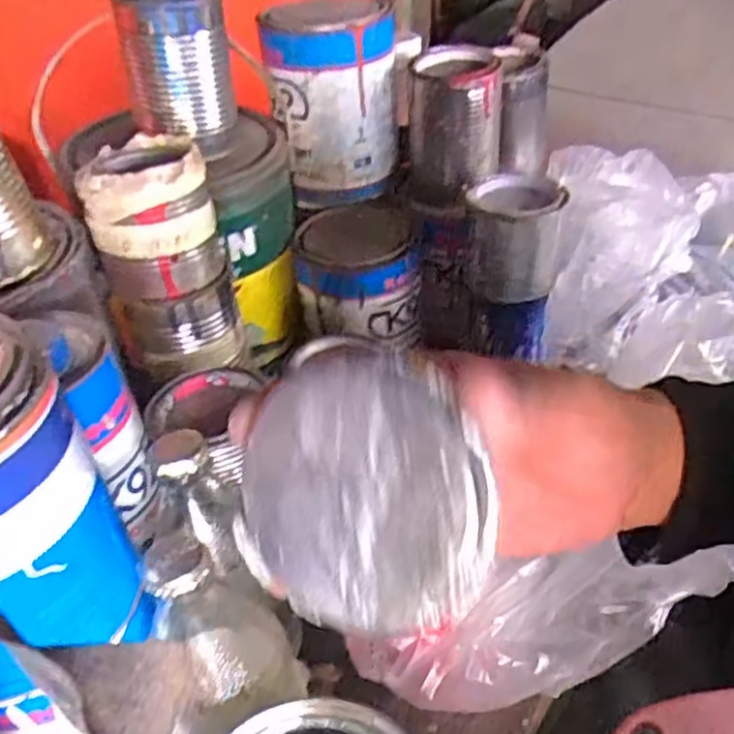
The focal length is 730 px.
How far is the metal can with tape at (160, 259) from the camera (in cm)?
46.9
